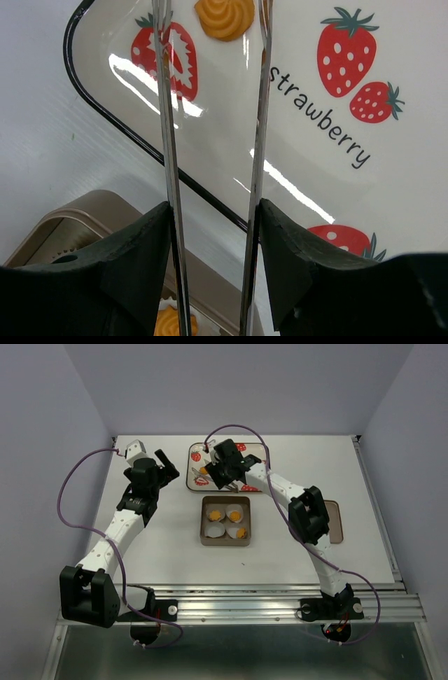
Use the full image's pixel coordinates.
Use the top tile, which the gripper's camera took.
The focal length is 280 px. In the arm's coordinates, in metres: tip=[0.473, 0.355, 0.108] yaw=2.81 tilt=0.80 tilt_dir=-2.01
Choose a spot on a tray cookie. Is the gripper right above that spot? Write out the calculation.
Tray cookie: at (224, 17)
Going straight down, the gripper lands at: (211, 187)
Gap right in the image ≈ 0.011 m
Gap up in the image ≈ 0.120 m
Image right, in the arm's axes = (cos(yaw), sin(yaw)) = (cos(2.81), sin(2.81)) = (-0.946, 0.326)
Image up, in the arm's axes = (-sin(yaw), cos(yaw)) = (-0.326, -0.946)
Move = gap right × image right + gap up × image up = 0.011 × (-0.946, 0.326) + 0.120 × (-0.326, -0.946) = (-0.050, -0.110) m
Goal = tip + move = (0.473, 0.355) + (-0.050, -0.110) = (0.423, 0.245) m
Distance to move = √((-0.050)² + (-0.110)²) = 0.121 m
Lined up (within 0.02 m)? 0.121 ≥ 0.02, so no
